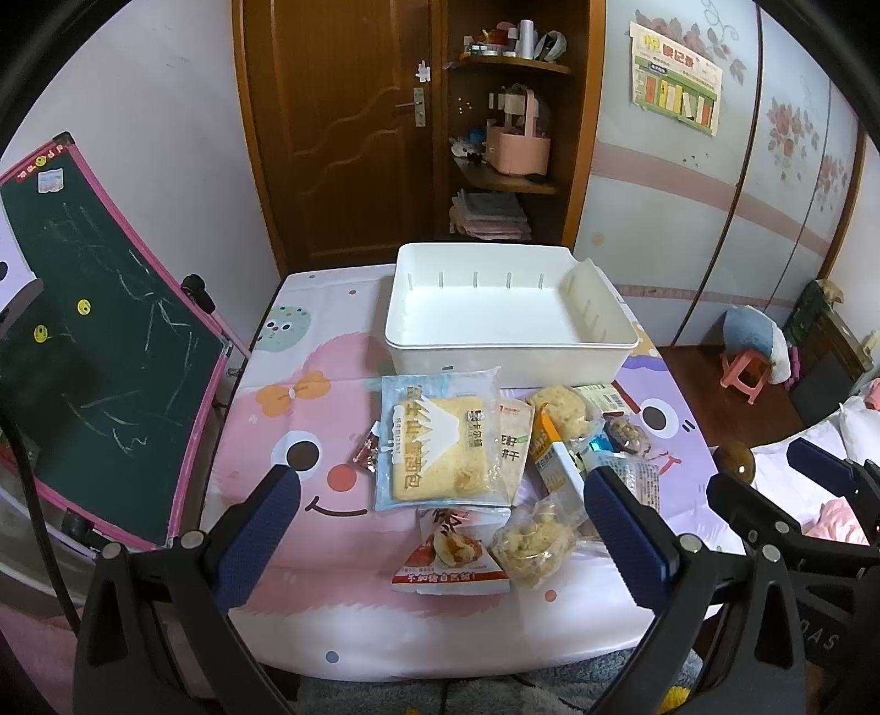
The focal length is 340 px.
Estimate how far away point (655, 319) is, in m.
1.304
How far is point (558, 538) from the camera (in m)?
0.273
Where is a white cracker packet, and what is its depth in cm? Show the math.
Location: (515, 451)
Endpoints: (515, 399), (517, 493)
Size in the image = sqrt((517 - 515)^2 + (493 - 399)^2) = 94 px
Physical size: about 10.0 cm
Distance from the camera = focal length * physical size / size in the image = 340 * 10.0 / 94 = 36.2 cm
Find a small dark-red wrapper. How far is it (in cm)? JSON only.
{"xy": [366, 449], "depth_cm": 34.5}
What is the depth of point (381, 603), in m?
0.263
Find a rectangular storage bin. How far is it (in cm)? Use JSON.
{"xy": [512, 325], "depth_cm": 52.3}
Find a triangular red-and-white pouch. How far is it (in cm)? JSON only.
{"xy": [449, 556], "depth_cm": 24.5}
